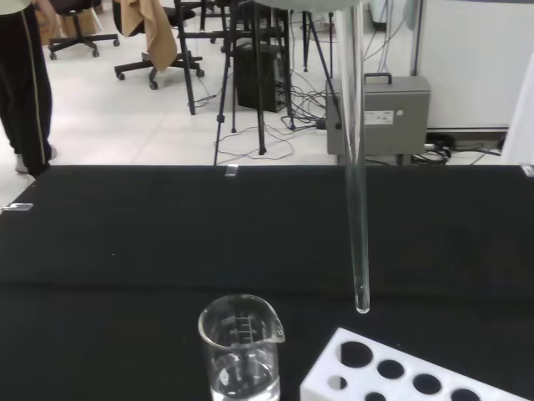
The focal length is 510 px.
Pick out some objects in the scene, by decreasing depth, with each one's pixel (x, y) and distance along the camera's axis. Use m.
brown cloth: [162, 49], 3.328 m
black computer tower: [244, 67], 2.965 m
whiteboard: [474, 56], 2.351 m
gray metal box: [396, 109], 2.274 m
clear glass beaker: [241, 333], 0.482 m

